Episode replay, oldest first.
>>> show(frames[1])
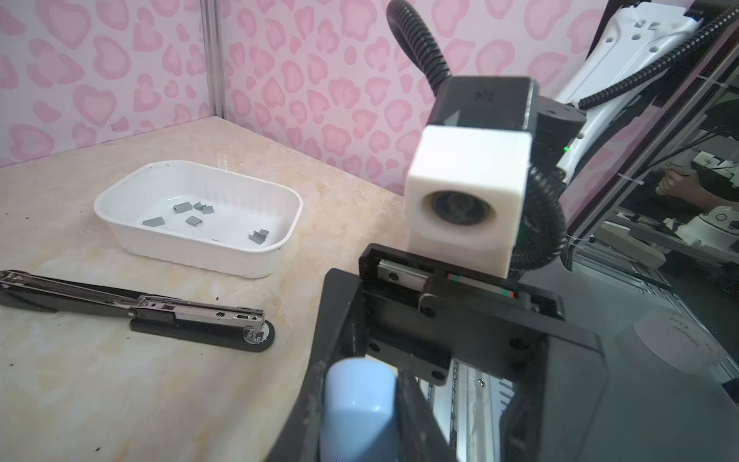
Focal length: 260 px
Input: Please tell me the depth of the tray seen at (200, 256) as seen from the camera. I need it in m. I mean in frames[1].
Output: 0.34
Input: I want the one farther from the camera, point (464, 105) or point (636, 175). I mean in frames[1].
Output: point (636, 175)
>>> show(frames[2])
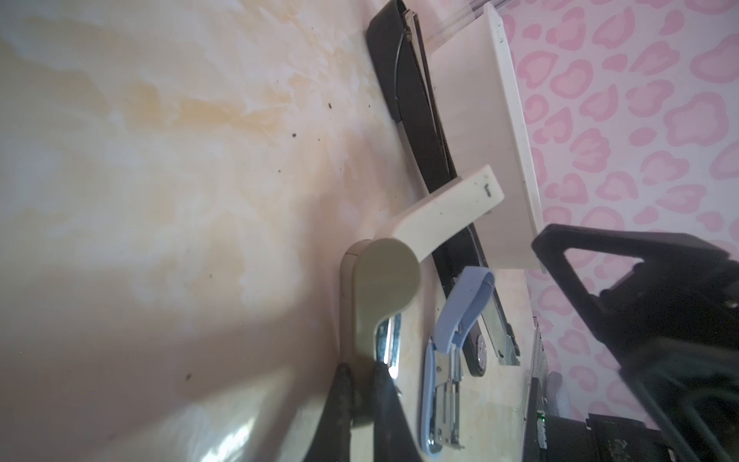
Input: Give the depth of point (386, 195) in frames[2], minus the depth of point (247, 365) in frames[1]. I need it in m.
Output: -0.12
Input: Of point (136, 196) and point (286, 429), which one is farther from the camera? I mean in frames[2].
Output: point (286, 429)
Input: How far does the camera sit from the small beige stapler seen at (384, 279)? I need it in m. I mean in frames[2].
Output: 0.09
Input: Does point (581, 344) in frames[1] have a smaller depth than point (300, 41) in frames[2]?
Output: yes
